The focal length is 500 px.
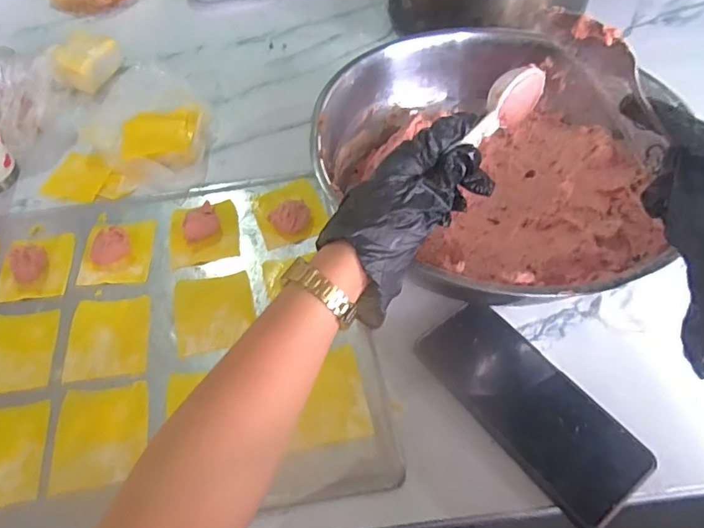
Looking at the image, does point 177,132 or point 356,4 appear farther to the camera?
point 356,4

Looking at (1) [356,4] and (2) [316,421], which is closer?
(2) [316,421]

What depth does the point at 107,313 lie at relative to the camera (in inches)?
18.07

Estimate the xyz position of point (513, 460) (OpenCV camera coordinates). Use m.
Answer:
(0.116, 0.143, 0.397)

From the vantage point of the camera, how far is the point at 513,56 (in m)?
0.54

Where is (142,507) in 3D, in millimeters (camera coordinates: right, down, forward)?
(-108, 124, 254)

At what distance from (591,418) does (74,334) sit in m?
0.44

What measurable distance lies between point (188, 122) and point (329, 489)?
1.440ft

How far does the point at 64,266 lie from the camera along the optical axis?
1.601ft

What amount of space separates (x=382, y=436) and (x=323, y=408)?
50mm

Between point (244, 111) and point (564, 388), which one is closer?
point (564, 388)

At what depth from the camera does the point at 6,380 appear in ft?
1.37

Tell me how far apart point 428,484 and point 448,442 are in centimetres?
3.5

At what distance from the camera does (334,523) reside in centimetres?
36.6

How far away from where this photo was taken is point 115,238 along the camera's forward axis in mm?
479

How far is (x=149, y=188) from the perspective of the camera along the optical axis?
540mm

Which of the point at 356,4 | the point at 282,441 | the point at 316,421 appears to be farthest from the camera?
the point at 356,4

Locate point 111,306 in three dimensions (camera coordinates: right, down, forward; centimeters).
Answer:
(-23.5, 4.1, 46.5)

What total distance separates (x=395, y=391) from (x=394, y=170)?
193mm

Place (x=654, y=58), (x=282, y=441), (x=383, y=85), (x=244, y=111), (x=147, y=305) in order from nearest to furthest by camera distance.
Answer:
(x=282, y=441)
(x=147, y=305)
(x=383, y=85)
(x=244, y=111)
(x=654, y=58)

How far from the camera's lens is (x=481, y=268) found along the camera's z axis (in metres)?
0.42

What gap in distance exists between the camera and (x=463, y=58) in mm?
541

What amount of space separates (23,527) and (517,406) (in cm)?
37.9
